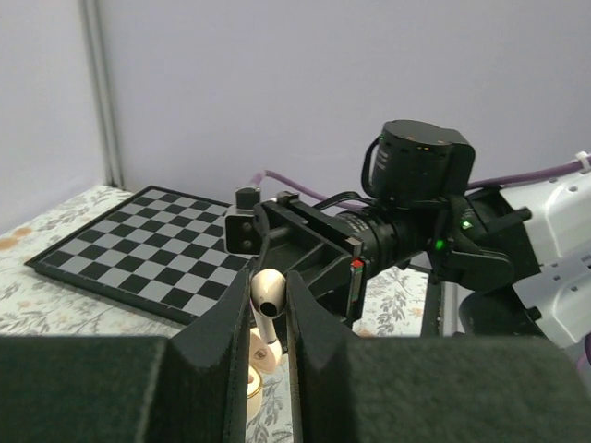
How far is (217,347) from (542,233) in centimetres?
32.0

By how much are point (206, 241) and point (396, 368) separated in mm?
653

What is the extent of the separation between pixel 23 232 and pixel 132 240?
212 mm

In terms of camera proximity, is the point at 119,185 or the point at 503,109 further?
the point at 119,185

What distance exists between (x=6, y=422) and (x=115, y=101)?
904 millimetres

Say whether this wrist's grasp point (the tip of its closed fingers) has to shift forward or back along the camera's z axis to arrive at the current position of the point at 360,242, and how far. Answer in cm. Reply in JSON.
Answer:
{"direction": "forward", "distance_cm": 11.3}

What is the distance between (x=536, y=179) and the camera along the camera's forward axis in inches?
13.44

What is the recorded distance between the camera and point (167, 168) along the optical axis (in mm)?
847

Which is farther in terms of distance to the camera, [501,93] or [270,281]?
[501,93]

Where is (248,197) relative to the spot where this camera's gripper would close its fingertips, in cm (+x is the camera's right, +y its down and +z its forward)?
(-3.3, -4.2, 21.1)

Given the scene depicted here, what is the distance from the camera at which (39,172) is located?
28.39 inches

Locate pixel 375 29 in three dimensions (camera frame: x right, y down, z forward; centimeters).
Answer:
(12.0, -29.1, 60.7)

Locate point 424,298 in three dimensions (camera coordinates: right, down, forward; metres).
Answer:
(0.199, 0.120, 0.624)

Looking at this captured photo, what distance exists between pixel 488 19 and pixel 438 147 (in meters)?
0.381

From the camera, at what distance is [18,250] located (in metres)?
0.630

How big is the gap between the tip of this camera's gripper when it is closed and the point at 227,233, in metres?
0.219

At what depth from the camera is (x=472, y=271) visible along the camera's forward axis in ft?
1.060

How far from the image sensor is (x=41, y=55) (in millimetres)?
667

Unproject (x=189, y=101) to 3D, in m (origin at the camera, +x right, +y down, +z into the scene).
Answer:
(-0.205, -0.231, 0.759)

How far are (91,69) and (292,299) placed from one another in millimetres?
845

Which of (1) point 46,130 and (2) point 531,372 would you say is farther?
(1) point 46,130

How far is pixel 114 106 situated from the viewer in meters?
0.822

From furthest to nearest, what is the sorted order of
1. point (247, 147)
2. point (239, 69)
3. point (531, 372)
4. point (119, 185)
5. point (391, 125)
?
point (119, 185), point (247, 147), point (239, 69), point (391, 125), point (531, 372)

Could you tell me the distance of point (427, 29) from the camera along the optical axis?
0.586 m

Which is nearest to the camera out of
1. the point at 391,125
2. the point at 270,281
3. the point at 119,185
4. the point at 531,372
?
the point at 531,372

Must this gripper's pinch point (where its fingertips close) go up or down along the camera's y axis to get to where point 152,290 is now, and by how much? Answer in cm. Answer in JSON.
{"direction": "down", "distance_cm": 7.7}

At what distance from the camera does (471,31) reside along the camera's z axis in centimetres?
57.0
